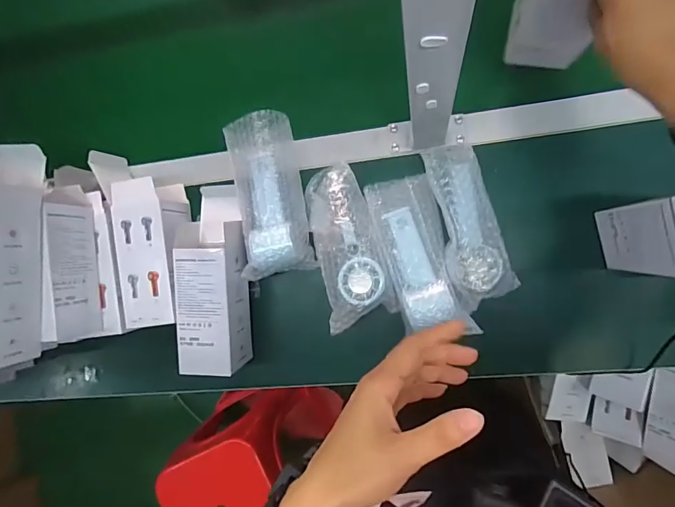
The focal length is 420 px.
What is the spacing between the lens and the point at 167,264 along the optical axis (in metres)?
0.548

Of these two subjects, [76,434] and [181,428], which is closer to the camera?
[76,434]

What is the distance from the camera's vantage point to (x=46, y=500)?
1.415 m

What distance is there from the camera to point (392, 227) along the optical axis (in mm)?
511

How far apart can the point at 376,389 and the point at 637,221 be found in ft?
1.042

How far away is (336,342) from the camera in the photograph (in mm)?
628

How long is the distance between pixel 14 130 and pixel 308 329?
1.898 ft

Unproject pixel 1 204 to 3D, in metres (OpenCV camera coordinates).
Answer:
(-0.352, -0.052, 0.450)

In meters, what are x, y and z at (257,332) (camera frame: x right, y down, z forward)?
(-0.114, 0.114, 0.606)

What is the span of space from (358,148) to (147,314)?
0.350m

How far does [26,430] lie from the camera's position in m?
1.376

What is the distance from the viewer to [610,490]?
2.497 feet

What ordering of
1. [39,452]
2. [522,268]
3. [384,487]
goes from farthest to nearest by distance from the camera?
[39,452] → [522,268] → [384,487]

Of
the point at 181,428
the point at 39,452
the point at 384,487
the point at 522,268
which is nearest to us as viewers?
the point at 384,487

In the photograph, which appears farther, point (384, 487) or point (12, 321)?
point (12, 321)

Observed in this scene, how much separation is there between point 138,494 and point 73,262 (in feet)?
4.705

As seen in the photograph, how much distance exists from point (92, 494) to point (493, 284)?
1676mm

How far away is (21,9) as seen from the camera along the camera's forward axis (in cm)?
66.7

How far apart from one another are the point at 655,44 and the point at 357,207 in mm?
320

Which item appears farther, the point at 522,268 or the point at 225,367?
the point at 522,268

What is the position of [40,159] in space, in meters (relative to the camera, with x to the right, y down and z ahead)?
(-0.339, -0.107, 0.490)

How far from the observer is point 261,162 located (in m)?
0.529

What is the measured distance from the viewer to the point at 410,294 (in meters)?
0.498
